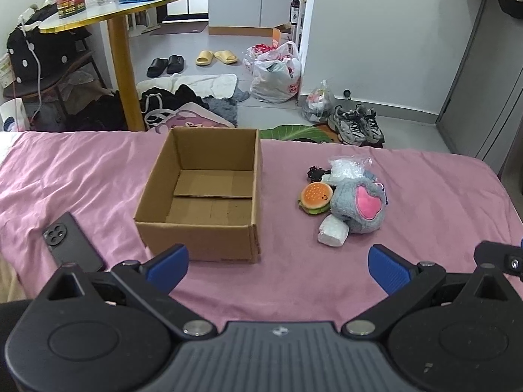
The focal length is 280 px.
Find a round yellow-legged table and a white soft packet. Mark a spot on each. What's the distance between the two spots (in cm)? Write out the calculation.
Round yellow-legged table: at (122, 6), depth ≈ 55.4 cm
White soft packet: at (333, 232), depth ≈ 39.6 cm
Offset in the image plane ≈ 74.6 cm
Depth offset = 55.4 - 39.6 = 15.8 cm
Straight-line distance = sqrt(offset in the image plane^2 + depth offset^2) = sqrt(74.6^2 + 15.8^2) = 76.3 cm
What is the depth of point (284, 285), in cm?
35.3
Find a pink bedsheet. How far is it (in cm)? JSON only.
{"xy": [77, 174], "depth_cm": 45.3}
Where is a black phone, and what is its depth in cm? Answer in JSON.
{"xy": [73, 243], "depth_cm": 35.6}
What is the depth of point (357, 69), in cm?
134.8
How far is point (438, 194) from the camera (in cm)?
49.0
